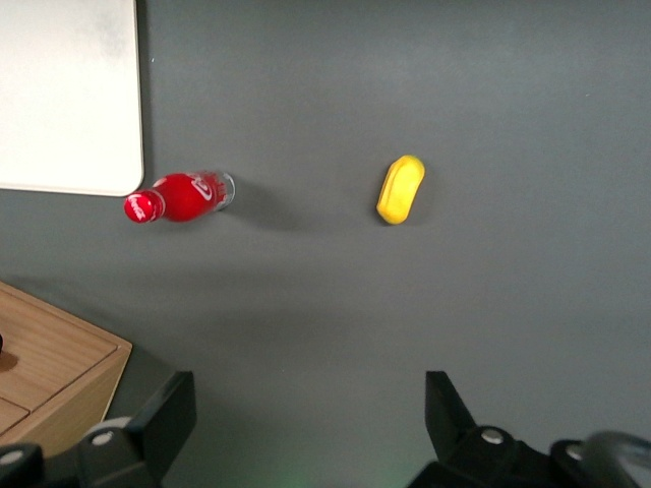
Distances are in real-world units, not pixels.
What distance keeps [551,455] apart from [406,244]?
0.424 m

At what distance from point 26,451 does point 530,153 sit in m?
0.524

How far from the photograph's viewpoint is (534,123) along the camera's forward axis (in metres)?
0.470

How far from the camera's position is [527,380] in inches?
21.38

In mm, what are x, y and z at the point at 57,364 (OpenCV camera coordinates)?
(-330, 146, 470)

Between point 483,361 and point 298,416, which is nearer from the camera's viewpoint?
point 483,361

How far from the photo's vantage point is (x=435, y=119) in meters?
0.475

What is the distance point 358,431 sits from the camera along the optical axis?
576mm

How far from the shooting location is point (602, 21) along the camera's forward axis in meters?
0.443

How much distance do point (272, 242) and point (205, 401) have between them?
266mm

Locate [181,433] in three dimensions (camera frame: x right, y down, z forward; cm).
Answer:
(-4.9, 6.3, 12.8)

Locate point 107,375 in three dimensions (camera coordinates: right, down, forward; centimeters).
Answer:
(-29.4, 17.4, 51.3)

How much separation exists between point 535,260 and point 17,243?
705 millimetres

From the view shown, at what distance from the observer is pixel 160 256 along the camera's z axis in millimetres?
535

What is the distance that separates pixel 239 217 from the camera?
516 mm

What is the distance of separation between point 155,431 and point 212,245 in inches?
17.09

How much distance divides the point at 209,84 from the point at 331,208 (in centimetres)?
21.5

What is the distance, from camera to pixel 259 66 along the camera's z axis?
18.64 inches

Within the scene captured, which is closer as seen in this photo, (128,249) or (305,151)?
(305,151)

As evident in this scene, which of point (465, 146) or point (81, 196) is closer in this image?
point (465, 146)

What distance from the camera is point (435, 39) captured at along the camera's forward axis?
0.456 metres
